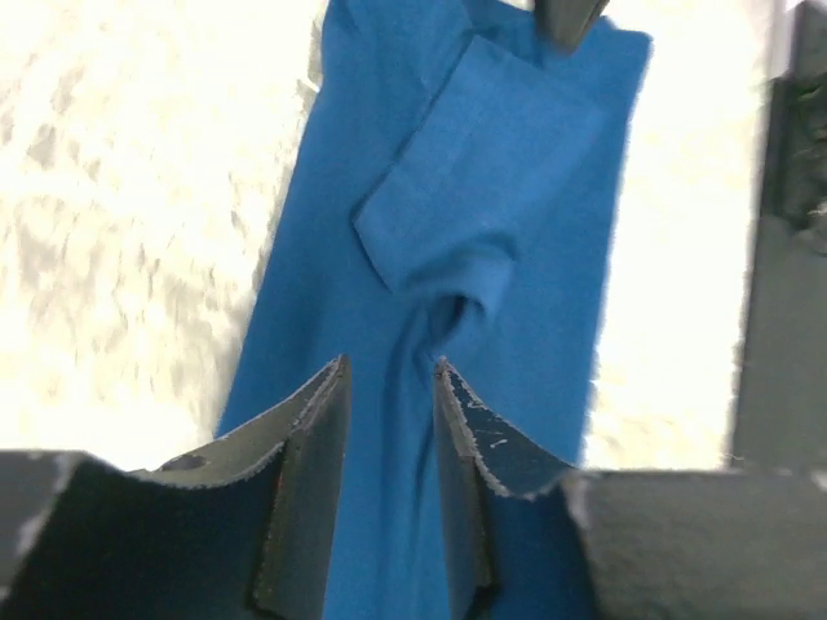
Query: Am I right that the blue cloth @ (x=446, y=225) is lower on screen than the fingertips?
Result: no
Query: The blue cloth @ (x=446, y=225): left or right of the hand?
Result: right
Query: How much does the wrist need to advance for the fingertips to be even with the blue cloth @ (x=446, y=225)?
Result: approx. 129mm
